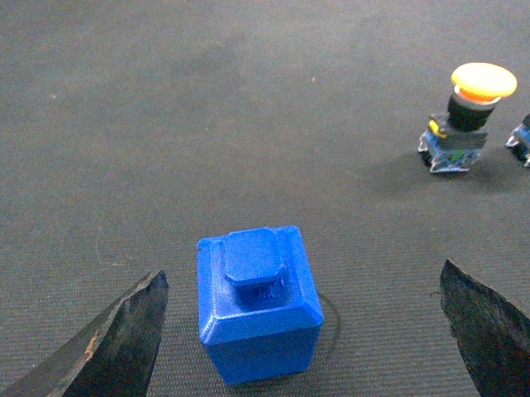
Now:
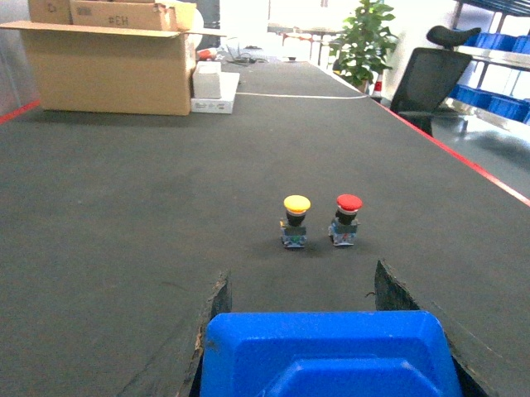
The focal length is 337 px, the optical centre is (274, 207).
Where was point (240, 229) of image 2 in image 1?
[337, 137]
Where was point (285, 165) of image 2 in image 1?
[379, 25]
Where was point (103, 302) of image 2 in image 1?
[98, 303]
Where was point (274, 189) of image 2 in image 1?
[375, 64]
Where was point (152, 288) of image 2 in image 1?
[192, 268]
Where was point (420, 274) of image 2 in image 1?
out of view
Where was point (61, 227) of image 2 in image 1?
[23, 142]
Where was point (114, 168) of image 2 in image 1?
[109, 39]
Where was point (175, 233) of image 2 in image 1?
[221, 148]
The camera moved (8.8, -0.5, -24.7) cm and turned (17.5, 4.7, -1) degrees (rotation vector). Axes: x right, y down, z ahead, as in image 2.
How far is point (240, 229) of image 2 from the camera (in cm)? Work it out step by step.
Same point in image 1: (337, 137)
Lens distortion: small
With the camera's turn undone = (337, 137) rotated by (-17.5, -4.7, 1) degrees = (308, 242)
Shift in x = 308 - 240 = 68 px
Pixels from centre = 308 - 274 = 34 px
Depth = (focal length * move right - pixels from centre * move ahead) / shift = (337 * 8.8 - 34 * (-24.7)) / 68 = (2965.6 - (-839.8)) / 68 = 3805.4 / 68 = 56.0 cm
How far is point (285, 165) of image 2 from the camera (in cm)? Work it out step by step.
Same point in image 1: (379, 25)
Lens distortion: small
With the camera's turn undone = (379, 25) rotated by (-17.5, -4.7, 1) degrees = (342, 146)
Shift in x = 342 - 285 = 57 px
Pixels from centre = 342 - 274 = 68 px
Depth = (focal length * move right - pixels from centre * move ahead) / shift = (337 * 8.8 - 68 * (-24.7)) / 57 = (2965.6 - (-1679.6)) / 57 = 4645.2 / 57 = 81.5 cm
